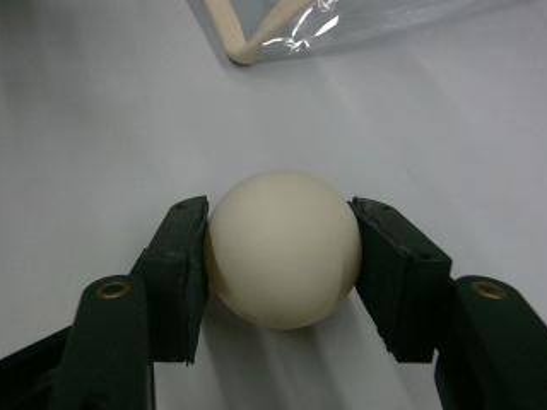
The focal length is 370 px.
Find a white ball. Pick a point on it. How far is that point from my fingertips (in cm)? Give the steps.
Where the fingertips would meet: pixel (278, 226), depth ≈ 11.2 cm
White ball: pixel (282, 234), depth ≈ 6.8 cm
Forward = object depth - fingertip depth = 6.8 - 11.2 = -4.4 cm
Right of the fingertips ≈ -0.3 cm
Down from the fingertips ≈ -0.1 cm
Total distance = √(forward² + right² + down²) = √((-4.4)² + (-0.3)² + (-0.1)²) = 4.4 cm
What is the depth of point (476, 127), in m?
0.142
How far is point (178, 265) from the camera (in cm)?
6.5
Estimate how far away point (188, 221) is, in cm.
8.1
